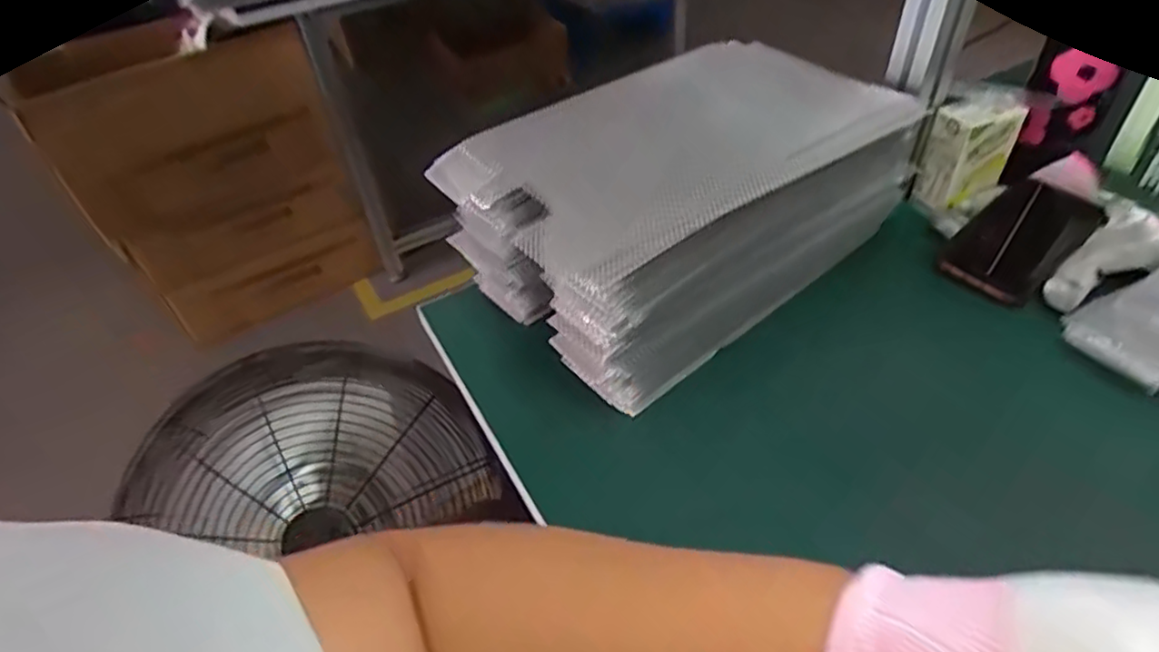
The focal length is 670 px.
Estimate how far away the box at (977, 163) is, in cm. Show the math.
Opposite edges: (985, 102), (941, 211)
Actual size ≈ 11.1 cm
Apparent size = √((985 − 941)² + (211 − 102)²) = 118 px
Depth = focal length × actual size / apparent size = 670 × 11.1 / 118 = 63.0 cm
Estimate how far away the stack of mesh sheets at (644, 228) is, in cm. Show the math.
Opposite edges: (561, 359), (911, 94)
Actual size ≈ 39.3 cm
Apparent size = √((911 − 561)² + (359 − 94)²) = 439 px
Depth = focal length × actual size / apparent size = 670 × 39.3 / 439 = 60.0 cm
